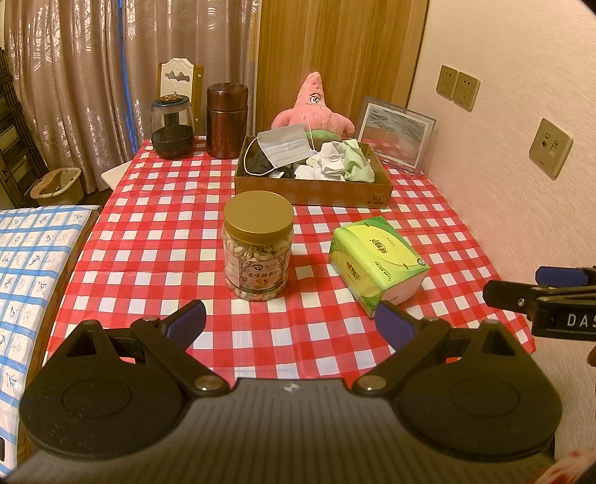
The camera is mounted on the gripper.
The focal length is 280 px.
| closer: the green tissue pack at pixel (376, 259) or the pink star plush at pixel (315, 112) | green tissue pack |
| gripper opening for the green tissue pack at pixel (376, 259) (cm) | 12 |
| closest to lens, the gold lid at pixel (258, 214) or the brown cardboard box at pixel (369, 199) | gold lid |
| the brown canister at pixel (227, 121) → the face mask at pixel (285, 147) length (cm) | 17 |
